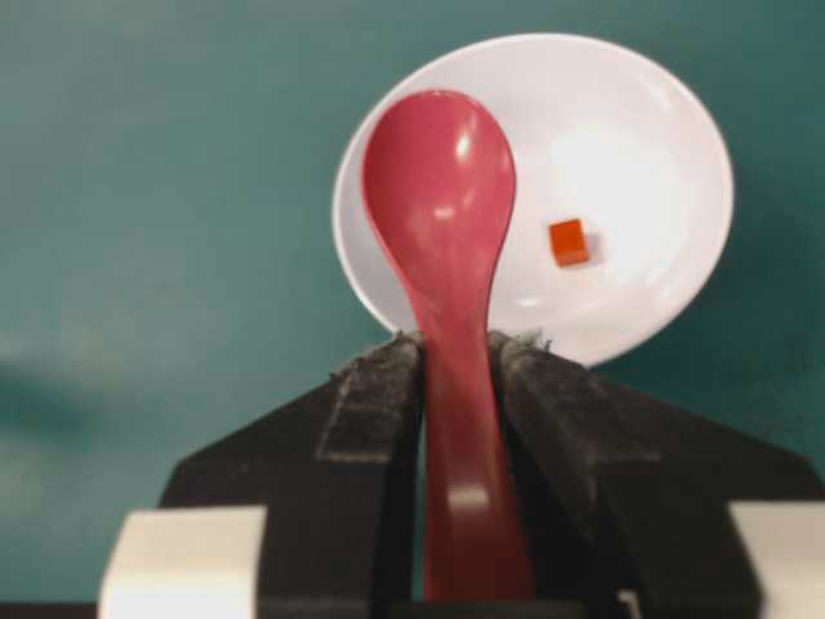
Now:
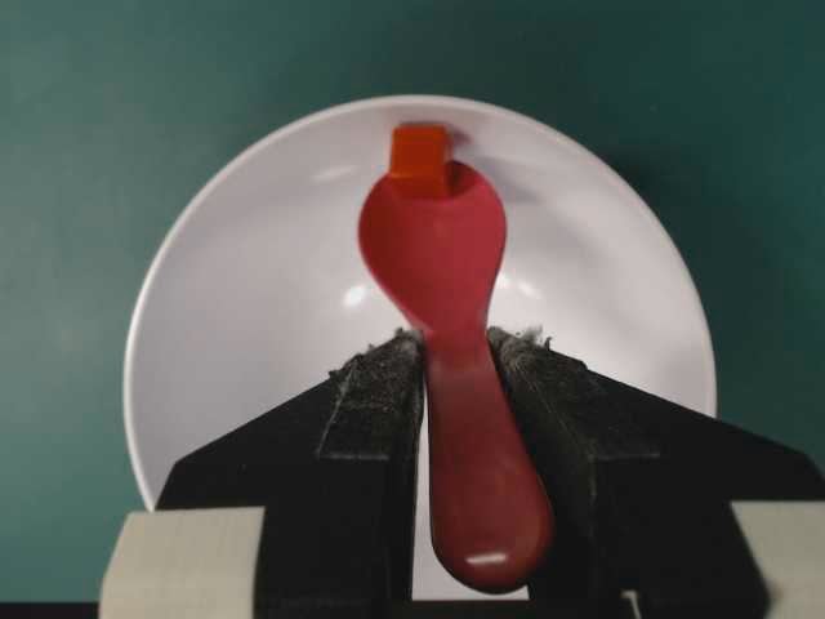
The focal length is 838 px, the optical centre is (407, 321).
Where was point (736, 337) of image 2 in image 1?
[749, 246]
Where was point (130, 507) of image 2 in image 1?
[280, 348]
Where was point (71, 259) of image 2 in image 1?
[270, 182]
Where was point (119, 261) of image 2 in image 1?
[305, 184]
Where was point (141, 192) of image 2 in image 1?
[329, 144]
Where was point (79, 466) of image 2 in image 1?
[246, 317]
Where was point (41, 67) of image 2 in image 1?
[274, 70]
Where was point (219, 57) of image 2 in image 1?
[398, 70]
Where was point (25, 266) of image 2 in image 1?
[235, 185]
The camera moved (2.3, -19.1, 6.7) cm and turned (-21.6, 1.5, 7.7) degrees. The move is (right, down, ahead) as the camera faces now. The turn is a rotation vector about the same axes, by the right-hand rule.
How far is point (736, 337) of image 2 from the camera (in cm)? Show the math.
Match in image 1: (749, 246)
Lens distortion: small
Corrected for the turn = (749, 246) rotated by (21.6, -1.5, -7.7) degrees = (727, -149)
Parallax in y = -149 − 337 = -486 px
Pixels from centre = -149 − 321 = -470 px
Depth = (focal length × move down − pixels from centre × move ahead) / parallax = (838 × (-19.1) − (-470) × 6.7) / (-486) = (-16005.8 − (-3149)) / (-486) = -12856.8 / (-486) = 26.5 cm
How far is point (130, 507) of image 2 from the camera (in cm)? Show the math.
Match in image 1: (280, 348)
Lens distortion: small
Corrected for the turn = (280, 348) rotated by (21.6, -1.5, -7.7) degrees = (232, 41)
Parallax in y = 41 − 507 = -466 px
Pixels from centre = 41 − 321 = -280 px
Depth = (focal length × move down − pixels from centre × move ahead) / parallax = (838 × (-19.1) − (-280) × 6.7) / (-466) = (-16005.8 − (-1876)) / (-466) = -14129.8 / (-466) = 30.3 cm
